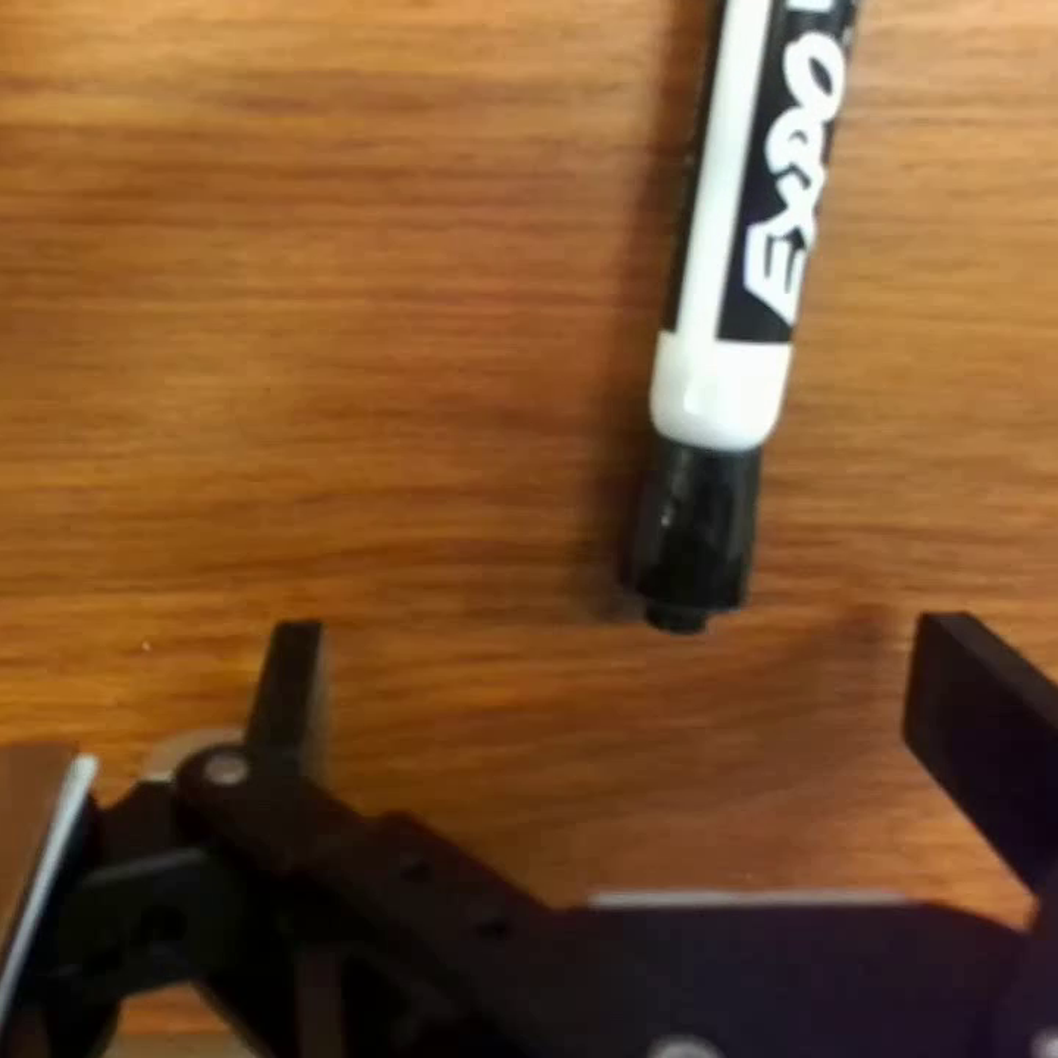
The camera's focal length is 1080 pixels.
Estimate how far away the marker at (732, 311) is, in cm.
14.3
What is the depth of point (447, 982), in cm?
8.0
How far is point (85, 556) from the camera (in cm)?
16.4
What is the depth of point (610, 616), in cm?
17.0
